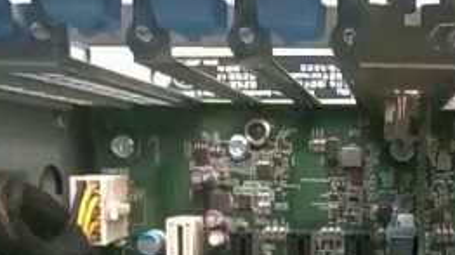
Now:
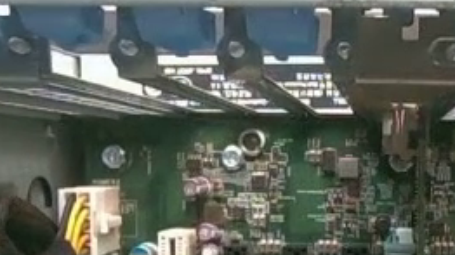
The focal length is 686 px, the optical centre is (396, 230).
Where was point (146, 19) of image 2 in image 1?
[162, 5]
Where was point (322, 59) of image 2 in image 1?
[327, 48]
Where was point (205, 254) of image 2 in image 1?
[212, 240]
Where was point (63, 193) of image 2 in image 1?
[74, 180]
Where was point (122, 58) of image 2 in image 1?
[138, 44]
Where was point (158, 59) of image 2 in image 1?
[171, 49]
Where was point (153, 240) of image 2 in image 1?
[161, 227]
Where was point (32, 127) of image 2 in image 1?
[43, 116]
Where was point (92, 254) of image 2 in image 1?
[102, 239]
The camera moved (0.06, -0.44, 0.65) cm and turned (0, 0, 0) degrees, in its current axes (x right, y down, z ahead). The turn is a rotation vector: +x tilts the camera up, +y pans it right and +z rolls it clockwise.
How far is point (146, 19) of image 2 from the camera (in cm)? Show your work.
In image 1: (162, 5)
Lens distortion: small
Without the rotation = (162, 5) rotated by (0, 0, 0) degrees = (162, 5)
Parallax in x = 162 − 146 = 16 px
Pixels from centre = 162 − 396 = -234 px
Depth = (focal length × move right − pixels from centre × move ahead) / parallax = (686 × 0.06 − (-234) × 0.65) / 16 = (41.16 − (-152.1)) / 16 = 193.26 / 16 = 12.1 cm
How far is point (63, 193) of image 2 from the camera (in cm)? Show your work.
In image 1: (74, 180)
Lens distortion: small
Without the rotation = (74, 180) rotated by (0, 0, 0) degrees = (74, 180)
Parallax in y = 180 − 193 = -13 px
Pixels from centre = 180 − 230 = -50 px
Depth = (focal length × move down − pixels from centre × move ahead) / parallax = (686 × (-0.44) − (-50) × 0.65) / (-13) = (-301.84 − (-32.5)) / (-13) = -269.34 / (-13) = 20.7 cm
